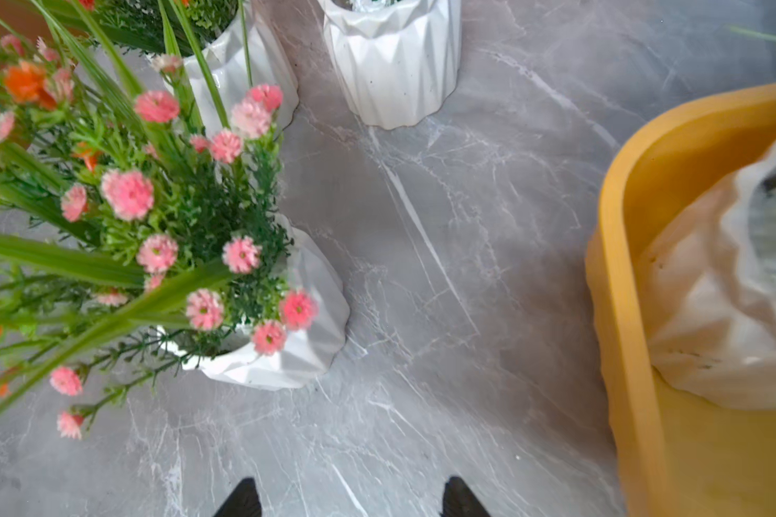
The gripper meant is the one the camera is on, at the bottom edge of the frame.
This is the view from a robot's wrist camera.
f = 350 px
Align with the shallow yellow storage box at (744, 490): left or right?
Answer: right
how far is the shallow yellow storage box in front of gripper along the direction its pointing
[centimeters]
Answer: 4.8 cm
